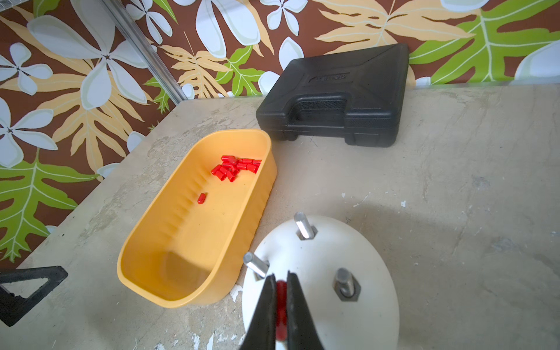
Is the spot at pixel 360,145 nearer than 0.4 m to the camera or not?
Yes
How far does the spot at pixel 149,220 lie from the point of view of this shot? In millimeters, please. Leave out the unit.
289
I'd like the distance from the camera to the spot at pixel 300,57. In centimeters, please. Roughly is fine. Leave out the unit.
44
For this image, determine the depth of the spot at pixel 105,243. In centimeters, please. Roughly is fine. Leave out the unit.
38
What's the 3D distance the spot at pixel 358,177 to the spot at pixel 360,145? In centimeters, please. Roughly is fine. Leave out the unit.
5
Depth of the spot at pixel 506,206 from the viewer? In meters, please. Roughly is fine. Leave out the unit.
0.21
